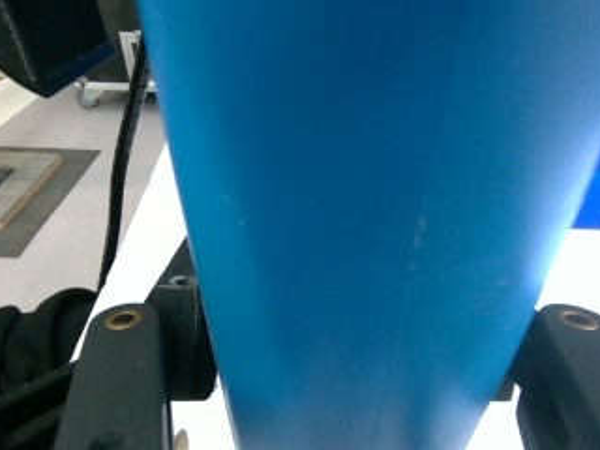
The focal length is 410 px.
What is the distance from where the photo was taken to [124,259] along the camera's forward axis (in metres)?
0.242

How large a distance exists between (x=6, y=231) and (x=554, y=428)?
5.012 ft

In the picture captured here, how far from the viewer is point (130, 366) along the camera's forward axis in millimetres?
60

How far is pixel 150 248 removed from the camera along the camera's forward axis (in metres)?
0.251

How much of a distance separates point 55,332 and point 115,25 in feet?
5.806

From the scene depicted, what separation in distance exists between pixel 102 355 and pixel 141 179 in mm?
1531

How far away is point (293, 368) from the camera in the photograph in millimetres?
62

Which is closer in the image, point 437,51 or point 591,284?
point 437,51

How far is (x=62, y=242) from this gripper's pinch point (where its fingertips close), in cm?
133.5

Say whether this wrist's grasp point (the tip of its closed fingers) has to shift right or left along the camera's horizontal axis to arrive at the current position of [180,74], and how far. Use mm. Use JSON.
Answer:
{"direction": "left", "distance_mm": 17}

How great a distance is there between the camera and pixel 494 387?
0.241 feet

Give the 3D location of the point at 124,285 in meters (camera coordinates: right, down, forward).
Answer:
(-0.099, 0.034, 0.226)

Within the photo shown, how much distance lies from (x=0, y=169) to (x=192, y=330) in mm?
1772

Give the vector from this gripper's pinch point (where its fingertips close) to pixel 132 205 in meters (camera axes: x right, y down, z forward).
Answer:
(-0.574, -0.073, 1.246)

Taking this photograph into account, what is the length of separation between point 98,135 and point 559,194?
77.13 inches

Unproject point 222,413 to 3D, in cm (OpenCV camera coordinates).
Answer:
(-3.4, 8.1, 17.4)

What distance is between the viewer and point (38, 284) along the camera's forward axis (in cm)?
110.0

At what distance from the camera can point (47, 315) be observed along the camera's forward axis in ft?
1.012

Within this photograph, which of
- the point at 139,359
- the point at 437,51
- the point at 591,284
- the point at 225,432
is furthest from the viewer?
the point at 591,284

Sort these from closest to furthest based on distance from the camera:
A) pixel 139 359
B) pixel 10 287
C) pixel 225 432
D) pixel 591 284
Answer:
1. pixel 139 359
2. pixel 225 432
3. pixel 591 284
4. pixel 10 287

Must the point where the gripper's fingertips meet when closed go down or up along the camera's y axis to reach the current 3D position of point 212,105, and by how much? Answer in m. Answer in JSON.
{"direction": "up", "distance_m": 0.018}

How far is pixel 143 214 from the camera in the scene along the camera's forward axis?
27.5cm

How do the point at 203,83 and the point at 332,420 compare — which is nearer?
the point at 203,83

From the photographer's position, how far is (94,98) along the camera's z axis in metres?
1.920

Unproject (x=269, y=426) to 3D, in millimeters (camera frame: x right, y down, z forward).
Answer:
(-6, 37, 74)

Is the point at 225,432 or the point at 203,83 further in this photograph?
the point at 225,432

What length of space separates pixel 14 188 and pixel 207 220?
1.655 m
